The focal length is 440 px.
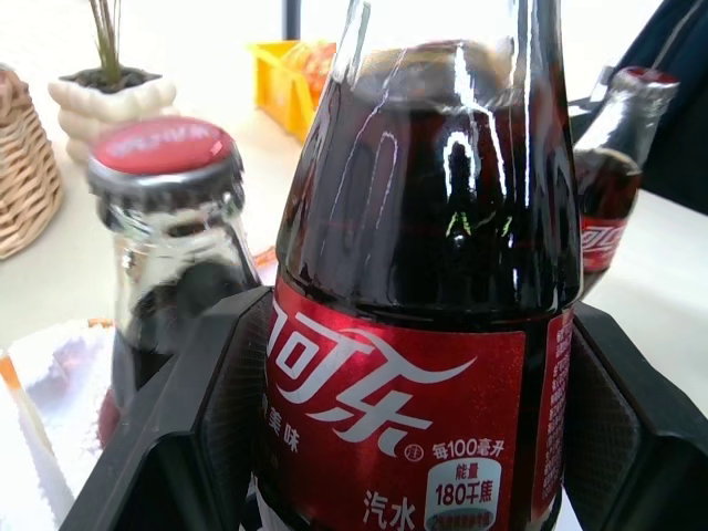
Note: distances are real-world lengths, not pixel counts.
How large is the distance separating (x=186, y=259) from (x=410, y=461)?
0.205ft

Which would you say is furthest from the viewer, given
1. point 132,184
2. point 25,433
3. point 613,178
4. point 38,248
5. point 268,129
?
point 268,129

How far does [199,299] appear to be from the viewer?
0.10 metres

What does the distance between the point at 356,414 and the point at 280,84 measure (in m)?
0.53

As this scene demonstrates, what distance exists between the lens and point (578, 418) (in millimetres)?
73

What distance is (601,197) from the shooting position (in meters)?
0.24

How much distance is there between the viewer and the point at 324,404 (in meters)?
0.06

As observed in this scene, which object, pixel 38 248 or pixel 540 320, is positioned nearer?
pixel 540 320

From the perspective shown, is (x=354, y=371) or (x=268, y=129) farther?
(x=268, y=129)

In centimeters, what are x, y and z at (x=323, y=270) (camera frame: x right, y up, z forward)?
(-0.4, -0.1, 6.3)

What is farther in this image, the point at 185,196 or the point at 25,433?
the point at 25,433

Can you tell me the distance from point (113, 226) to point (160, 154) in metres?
0.02

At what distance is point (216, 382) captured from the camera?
6.3 centimetres

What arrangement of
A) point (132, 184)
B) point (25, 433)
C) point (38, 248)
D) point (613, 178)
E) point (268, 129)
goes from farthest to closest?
point (268, 129), point (38, 248), point (613, 178), point (25, 433), point (132, 184)

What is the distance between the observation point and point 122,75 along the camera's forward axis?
435 millimetres

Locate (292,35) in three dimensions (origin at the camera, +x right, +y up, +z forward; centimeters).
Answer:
(-12.3, 47.4, 89.6)

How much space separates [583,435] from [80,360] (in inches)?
5.92

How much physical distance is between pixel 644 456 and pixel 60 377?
0.16 metres

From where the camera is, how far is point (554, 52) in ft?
0.20

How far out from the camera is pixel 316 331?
2.48 inches

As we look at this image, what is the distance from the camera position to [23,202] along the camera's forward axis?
0.32 metres

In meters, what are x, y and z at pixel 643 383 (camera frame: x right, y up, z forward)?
(0.043, -0.017, 0.063)

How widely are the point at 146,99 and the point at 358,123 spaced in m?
0.43
